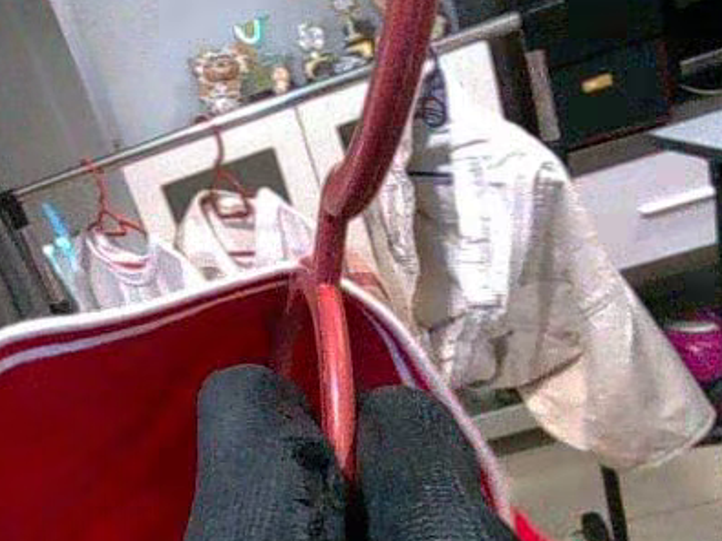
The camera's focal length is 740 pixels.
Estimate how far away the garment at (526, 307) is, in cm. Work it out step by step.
Actual size ≈ 47.4 cm
Endpoints: (424, 142), (625, 467)
Size in the image = √((625 − 424)² + (467 − 142)²) = 382 px
Distance from the camera = focal length × actual size / size in the image = 740 × 47.4 / 382 = 91.8 cm
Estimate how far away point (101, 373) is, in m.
0.142
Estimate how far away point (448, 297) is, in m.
1.004
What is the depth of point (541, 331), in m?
0.909
